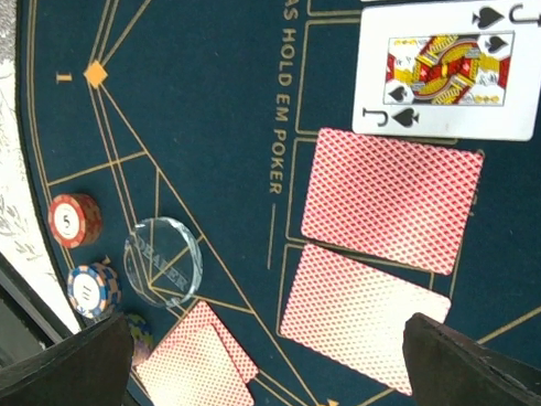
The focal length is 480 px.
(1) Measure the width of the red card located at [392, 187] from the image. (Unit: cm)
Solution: 9 cm.
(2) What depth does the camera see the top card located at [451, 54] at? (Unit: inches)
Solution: 9 in.
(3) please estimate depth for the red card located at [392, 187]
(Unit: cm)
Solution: 26 cm.
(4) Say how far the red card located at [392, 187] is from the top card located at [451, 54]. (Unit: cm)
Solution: 7 cm.
